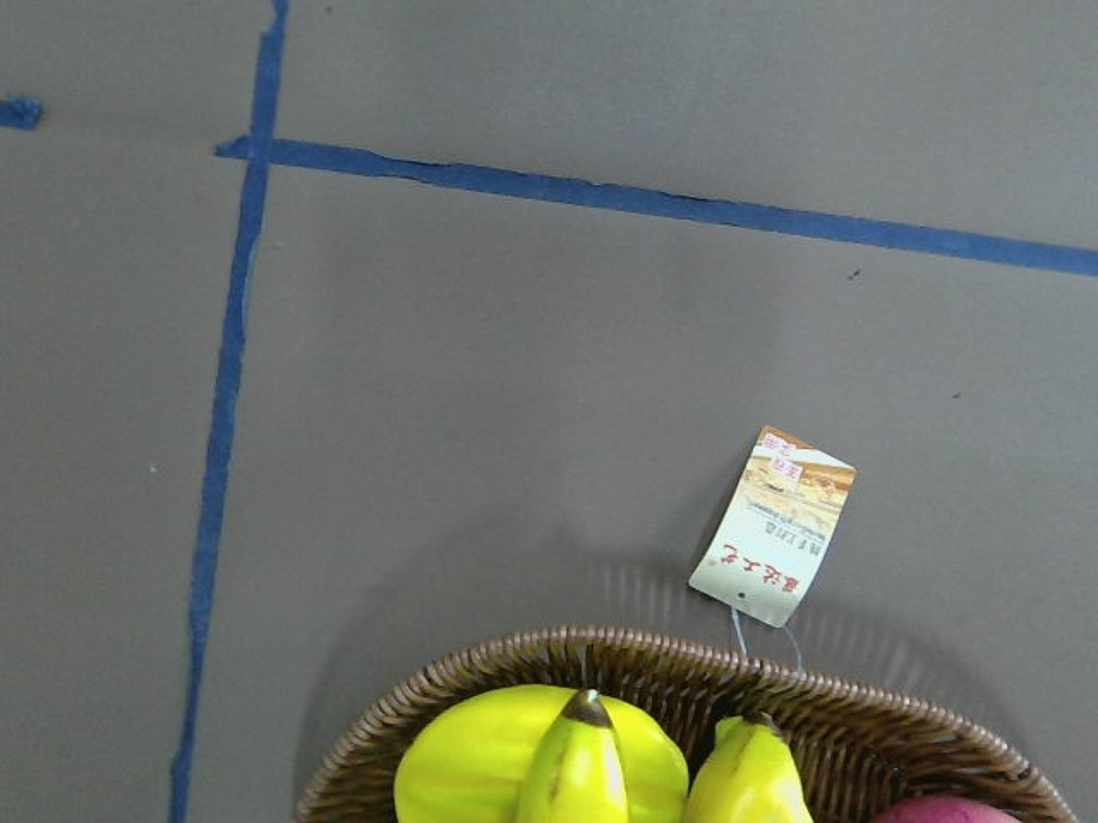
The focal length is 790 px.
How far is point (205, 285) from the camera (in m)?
0.320
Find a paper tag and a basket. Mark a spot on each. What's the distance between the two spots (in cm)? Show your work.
Paper tag: at (764, 556), depth ≈ 31.4 cm
Basket: at (875, 746), depth ≈ 31.2 cm
Difference across the image ≈ 8.6 cm
Depth difference = 31.4 - 31.2 = 0.2 cm
Total distance = √(difference across the image² + depth difference²) = √(8.6² + 0.2²) = 8.6 cm
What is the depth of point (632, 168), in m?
0.317
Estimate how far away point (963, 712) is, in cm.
32.8
